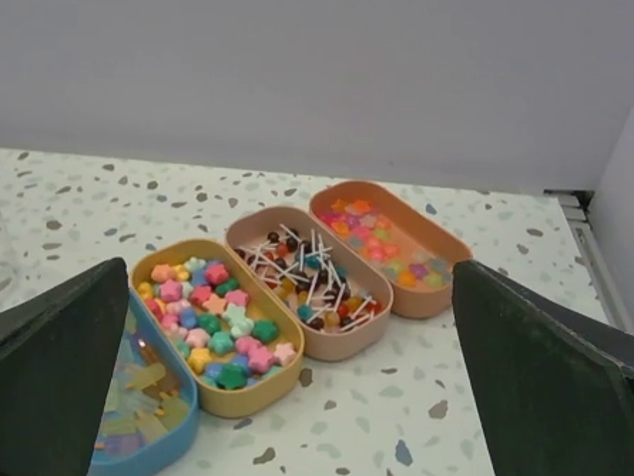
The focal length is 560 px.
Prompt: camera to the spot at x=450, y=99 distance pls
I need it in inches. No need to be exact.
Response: about 27 inches

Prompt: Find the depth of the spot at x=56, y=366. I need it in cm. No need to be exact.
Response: about 10 centimetres

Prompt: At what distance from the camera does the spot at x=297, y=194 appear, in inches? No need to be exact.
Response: about 28 inches

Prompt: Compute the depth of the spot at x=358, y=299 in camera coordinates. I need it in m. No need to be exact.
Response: about 0.56 metres

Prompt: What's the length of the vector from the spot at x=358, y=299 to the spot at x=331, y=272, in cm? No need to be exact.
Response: about 4 centimetres

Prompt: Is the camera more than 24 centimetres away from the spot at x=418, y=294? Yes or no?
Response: yes

